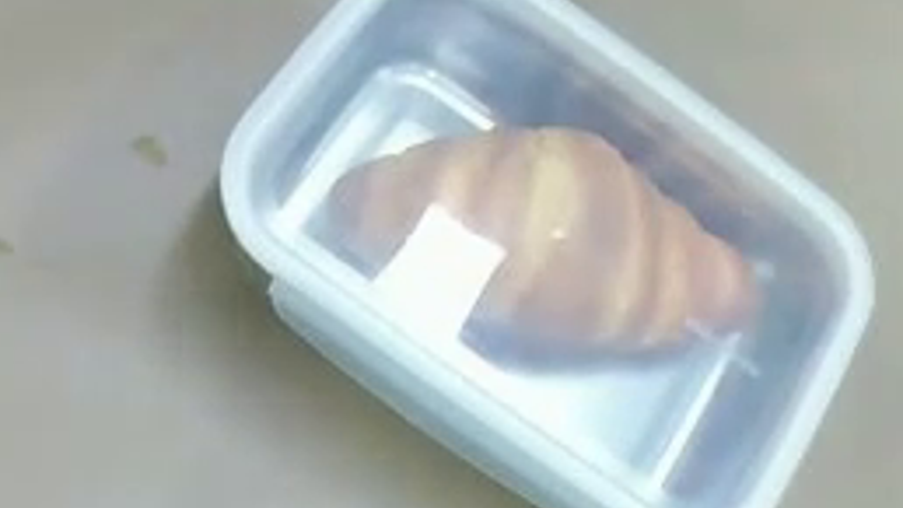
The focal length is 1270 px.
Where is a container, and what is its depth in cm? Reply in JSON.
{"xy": [526, 236], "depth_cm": 38.5}
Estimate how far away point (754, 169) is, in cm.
38.7
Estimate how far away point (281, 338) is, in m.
0.40
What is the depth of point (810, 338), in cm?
39.8
